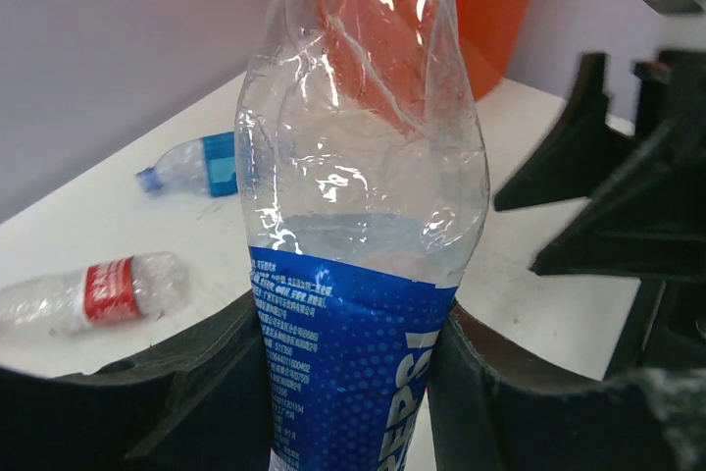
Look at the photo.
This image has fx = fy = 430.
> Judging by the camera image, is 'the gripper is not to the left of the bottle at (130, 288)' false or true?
true
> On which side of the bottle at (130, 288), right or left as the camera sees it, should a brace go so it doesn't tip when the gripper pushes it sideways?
left
